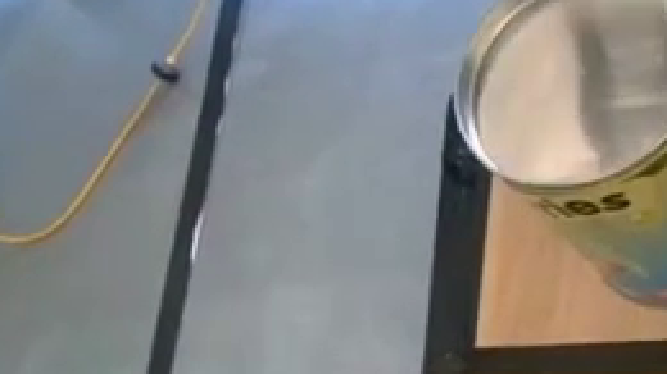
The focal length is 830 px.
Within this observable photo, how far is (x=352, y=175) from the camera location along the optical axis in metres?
1.754

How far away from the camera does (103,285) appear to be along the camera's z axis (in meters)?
2.056

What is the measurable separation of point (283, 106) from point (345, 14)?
0.253 meters

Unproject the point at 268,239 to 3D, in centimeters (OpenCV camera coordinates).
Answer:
(-12.8, 11.4, 181.5)

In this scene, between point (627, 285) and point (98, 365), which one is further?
point (98, 365)

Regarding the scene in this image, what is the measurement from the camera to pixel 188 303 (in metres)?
1.871

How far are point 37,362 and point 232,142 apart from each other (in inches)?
26.85

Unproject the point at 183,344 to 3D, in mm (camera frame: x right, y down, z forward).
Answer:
(-305, 334, 1823)

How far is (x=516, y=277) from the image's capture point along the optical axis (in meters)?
0.294

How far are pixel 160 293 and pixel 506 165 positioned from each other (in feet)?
5.871

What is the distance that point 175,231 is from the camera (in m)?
1.994

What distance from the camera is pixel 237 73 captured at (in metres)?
2.116

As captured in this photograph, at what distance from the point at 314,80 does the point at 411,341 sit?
71.1cm

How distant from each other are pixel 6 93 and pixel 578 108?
266.1 centimetres

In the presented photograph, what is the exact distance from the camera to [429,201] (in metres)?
1.604

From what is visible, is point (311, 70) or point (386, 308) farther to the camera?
point (311, 70)

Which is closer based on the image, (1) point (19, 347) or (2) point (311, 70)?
(2) point (311, 70)

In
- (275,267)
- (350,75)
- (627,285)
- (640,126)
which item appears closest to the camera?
(640,126)

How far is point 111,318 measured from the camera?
6.539 ft

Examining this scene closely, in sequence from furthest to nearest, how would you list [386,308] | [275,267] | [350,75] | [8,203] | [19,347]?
[8,203] > [19,347] > [350,75] > [275,267] > [386,308]

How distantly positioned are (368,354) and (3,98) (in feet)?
5.205

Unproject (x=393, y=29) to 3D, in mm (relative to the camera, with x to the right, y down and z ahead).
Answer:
(139, -339, 1877)

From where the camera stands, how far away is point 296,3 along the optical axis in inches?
83.14
